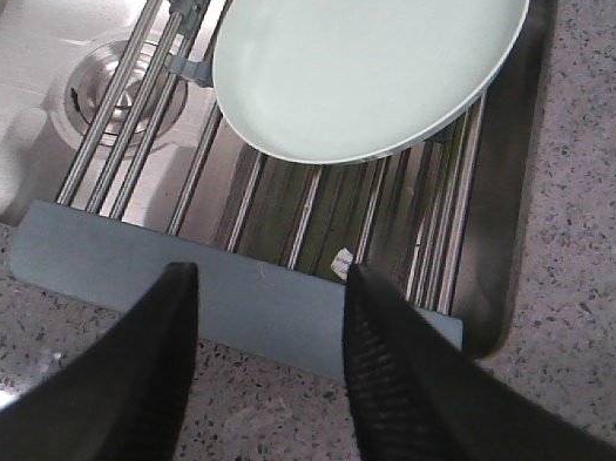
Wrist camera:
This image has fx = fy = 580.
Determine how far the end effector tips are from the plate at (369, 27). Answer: Approx. 259 mm
